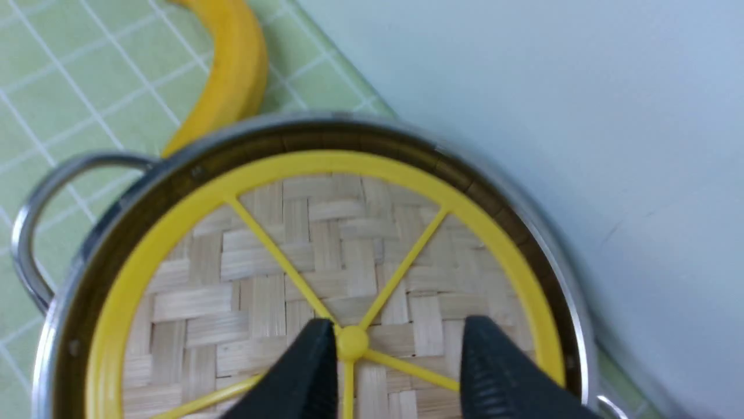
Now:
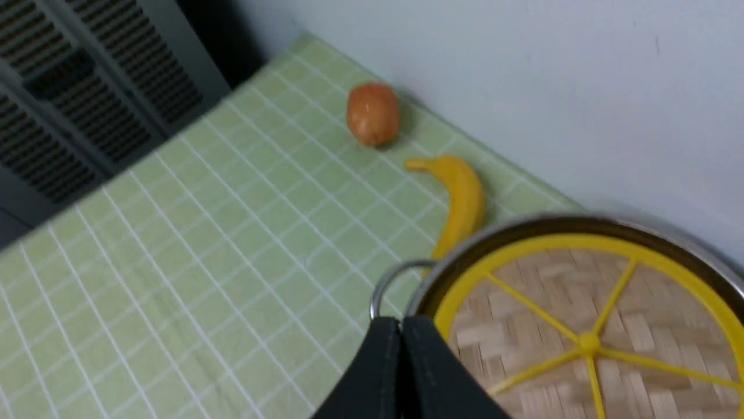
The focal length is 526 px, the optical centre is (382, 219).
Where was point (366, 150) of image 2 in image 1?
out of view
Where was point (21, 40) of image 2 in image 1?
out of view
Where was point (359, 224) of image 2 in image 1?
[62, 73]
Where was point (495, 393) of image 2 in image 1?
[192, 410]
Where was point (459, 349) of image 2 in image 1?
[153, 324]
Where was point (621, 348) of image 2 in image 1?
[398, 351]
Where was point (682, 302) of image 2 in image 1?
[492, 285]
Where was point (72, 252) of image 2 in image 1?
out of view
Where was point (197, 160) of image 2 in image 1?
out of view
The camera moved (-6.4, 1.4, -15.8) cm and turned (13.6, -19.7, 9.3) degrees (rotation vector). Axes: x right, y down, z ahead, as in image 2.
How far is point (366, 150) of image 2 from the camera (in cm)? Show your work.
Same point in image 1: out of view, so can't triangulate
Depth by eye ≈ 66.0 cm
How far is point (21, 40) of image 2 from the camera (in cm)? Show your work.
Same point in image 1: out of view, so can't triangulate
Depth by eye ≈ 83.5 cm
